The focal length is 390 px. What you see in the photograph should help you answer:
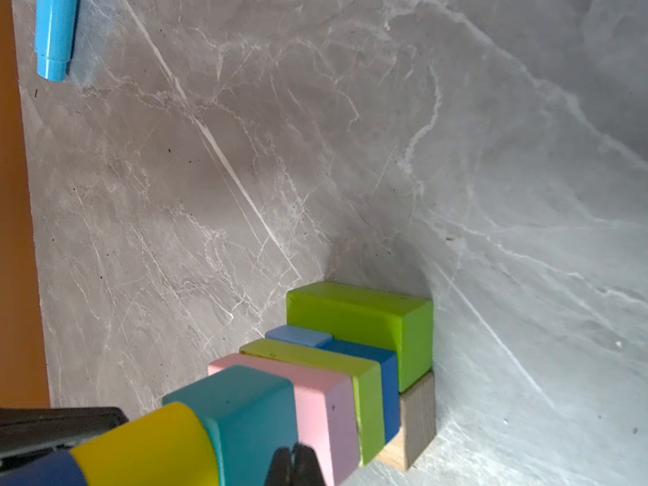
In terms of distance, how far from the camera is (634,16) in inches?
5.05

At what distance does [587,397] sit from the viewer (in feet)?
0.476

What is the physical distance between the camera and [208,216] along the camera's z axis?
0.882 feet

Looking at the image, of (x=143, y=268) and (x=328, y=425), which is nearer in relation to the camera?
(x=328, y=425)

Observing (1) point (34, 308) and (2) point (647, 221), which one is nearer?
(2) point (647, 221)

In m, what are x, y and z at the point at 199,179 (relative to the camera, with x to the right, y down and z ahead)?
(-0.089, -0.042, 0.271)

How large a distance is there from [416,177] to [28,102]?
1.781 feet

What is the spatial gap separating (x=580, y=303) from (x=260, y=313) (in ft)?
0.544

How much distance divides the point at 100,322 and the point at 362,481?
328 millimetres

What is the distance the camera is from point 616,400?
0.460ft

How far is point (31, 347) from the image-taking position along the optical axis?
53.4 centimetres

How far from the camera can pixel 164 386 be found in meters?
0.330

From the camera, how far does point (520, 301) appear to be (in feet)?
0.508

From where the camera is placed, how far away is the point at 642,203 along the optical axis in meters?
0.131

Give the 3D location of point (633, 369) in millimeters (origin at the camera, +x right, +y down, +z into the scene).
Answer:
(100, 39, 137)

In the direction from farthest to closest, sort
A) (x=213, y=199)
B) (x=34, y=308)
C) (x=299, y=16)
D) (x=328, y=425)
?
1. (x=34, y=308)
2. (x=213, y=199)
3. (x=299, y=16)
4. (x=328, y=425)

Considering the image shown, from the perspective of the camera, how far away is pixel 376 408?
0.140 meters

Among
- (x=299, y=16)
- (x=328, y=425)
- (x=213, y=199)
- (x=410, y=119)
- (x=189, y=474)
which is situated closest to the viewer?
(x=189, y=474)

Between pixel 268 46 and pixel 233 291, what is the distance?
0.143 m

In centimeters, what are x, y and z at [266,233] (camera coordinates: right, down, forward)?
(-3.6, -0.6, 23.5)

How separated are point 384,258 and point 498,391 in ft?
0.225

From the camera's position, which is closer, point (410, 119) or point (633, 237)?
point (633, 237)

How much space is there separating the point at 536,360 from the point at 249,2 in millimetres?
223
